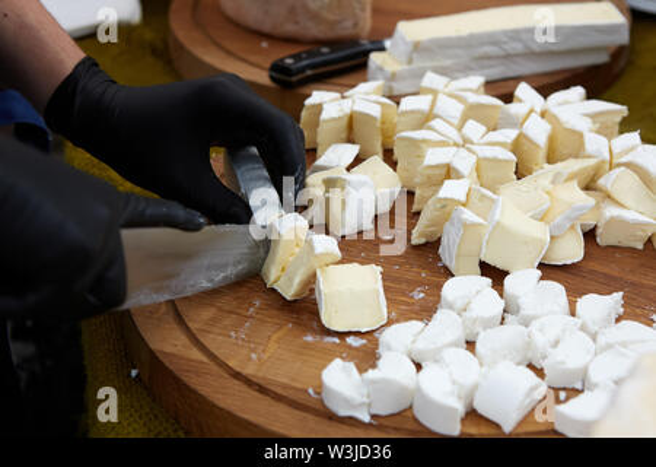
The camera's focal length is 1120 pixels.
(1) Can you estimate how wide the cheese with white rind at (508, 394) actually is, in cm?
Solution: 3.1
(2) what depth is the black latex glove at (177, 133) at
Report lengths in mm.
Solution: 697
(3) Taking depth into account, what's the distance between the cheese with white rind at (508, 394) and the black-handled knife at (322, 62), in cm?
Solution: 36.0
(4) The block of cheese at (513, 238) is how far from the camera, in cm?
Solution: 67.9
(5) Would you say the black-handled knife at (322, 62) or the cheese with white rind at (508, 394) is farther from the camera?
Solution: black-handled knife
